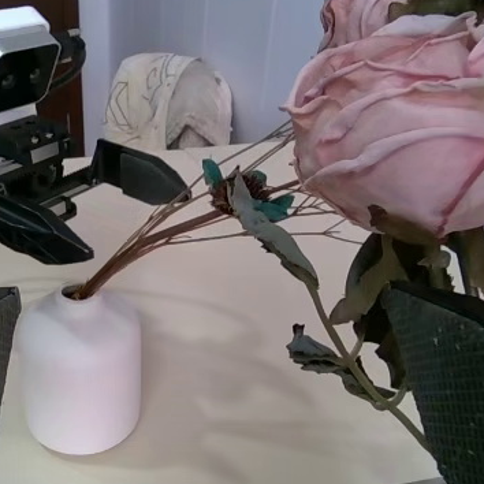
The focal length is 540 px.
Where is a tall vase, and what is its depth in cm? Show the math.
Pixel: (78, 346)
Endpoints: (21, 372), (140, 372)
Apparent span = 140 - 21 = 119 px
Actual span ≈ 7.2 cm
Distance = focal length * actual span / apparent span = 540 * 7.2 / 119 = 32.7 cm
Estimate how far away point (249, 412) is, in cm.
38.6
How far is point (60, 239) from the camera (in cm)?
26.1
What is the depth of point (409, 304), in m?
0.095
